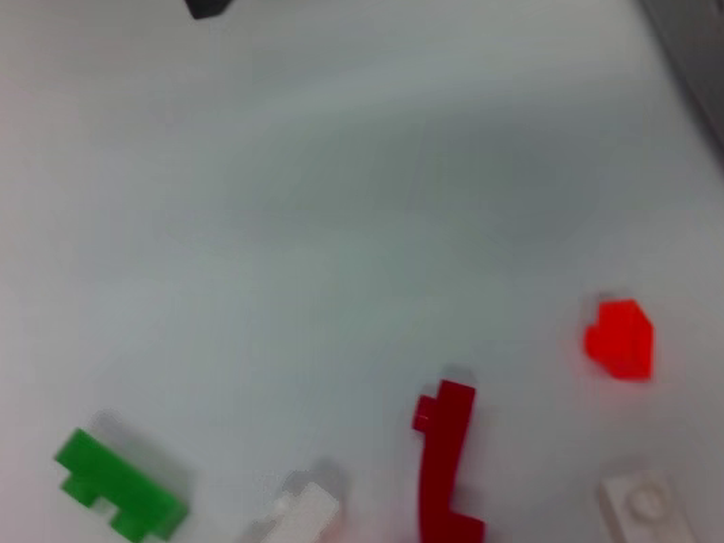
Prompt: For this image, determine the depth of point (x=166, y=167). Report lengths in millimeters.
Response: about 252 mm

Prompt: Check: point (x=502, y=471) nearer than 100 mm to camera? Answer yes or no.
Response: no

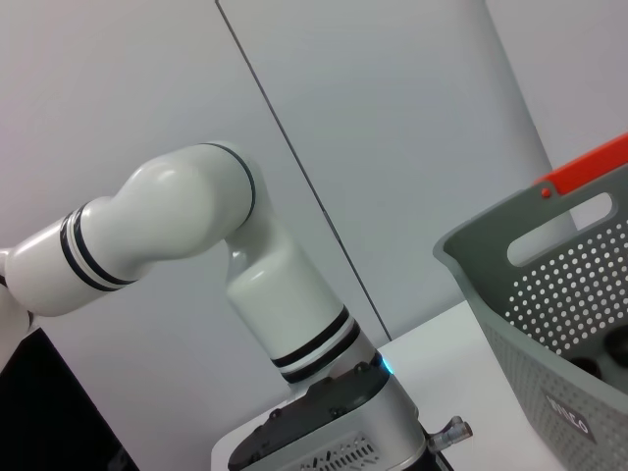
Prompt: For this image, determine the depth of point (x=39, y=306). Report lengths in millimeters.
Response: about 401 mm

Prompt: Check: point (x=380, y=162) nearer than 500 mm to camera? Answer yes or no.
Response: no

